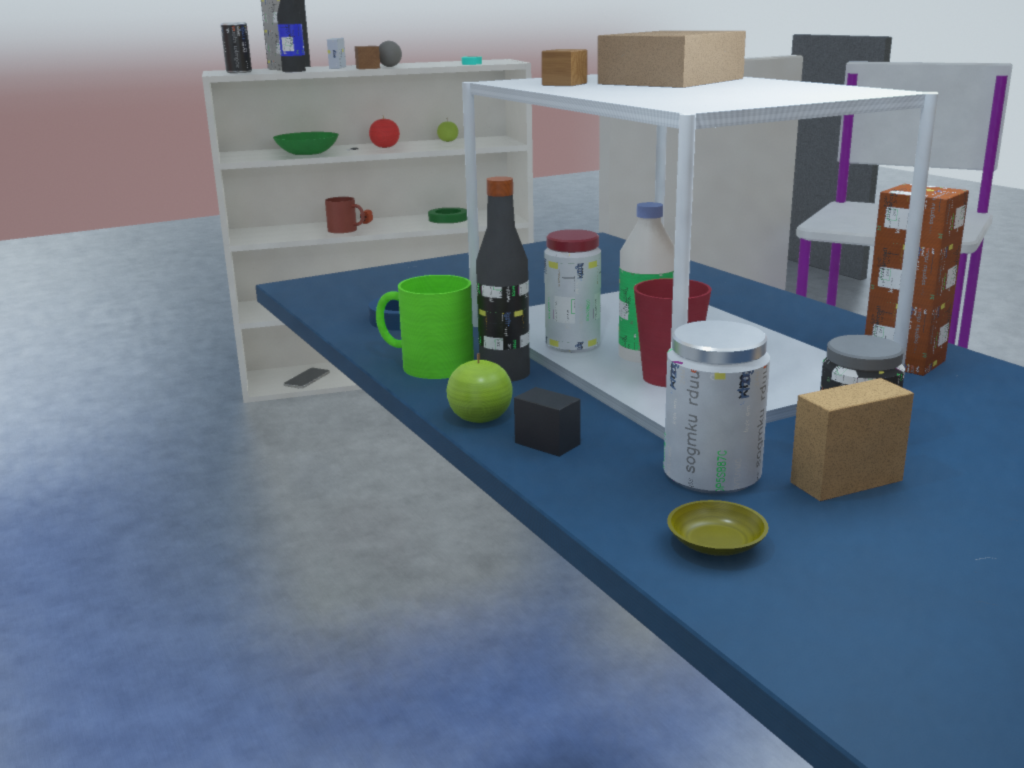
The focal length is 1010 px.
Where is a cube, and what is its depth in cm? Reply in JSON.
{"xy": [564, 67], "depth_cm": 116.9}
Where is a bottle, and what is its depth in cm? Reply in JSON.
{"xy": [503, 285], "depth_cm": 113.5}
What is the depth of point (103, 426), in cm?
267.7
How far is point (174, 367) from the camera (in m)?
3.099
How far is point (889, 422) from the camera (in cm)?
88.6
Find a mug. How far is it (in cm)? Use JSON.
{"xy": [432, 324], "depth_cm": 116.7}
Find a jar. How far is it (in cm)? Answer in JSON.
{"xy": [572, 290], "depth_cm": 119.2}
